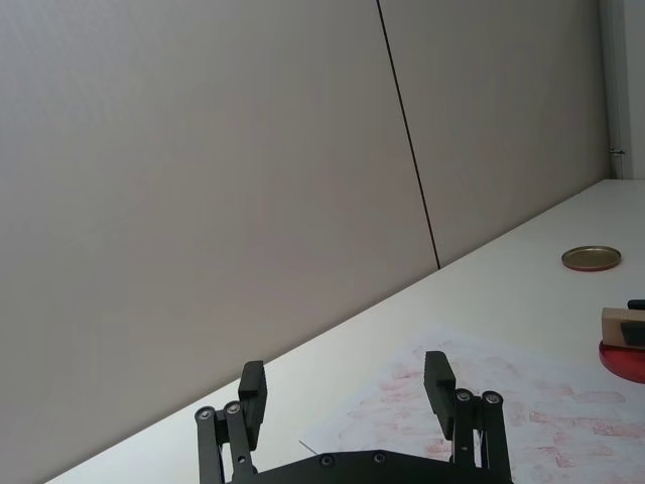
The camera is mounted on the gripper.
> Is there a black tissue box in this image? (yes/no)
No.
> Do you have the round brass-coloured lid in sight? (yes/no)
Yes.
